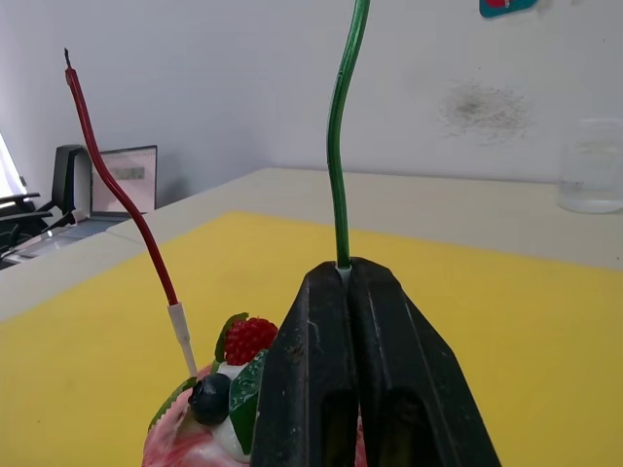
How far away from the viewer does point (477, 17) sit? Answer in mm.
Point (477, 17) sits about 527 millimeters away.
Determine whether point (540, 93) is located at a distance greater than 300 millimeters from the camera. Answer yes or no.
yes
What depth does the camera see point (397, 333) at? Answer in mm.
Its depth is about 66 millimeters.
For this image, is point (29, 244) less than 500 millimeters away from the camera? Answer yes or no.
no
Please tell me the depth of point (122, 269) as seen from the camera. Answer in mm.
419 millimeters.
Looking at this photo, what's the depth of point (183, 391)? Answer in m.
The depth is 0.13 meters.
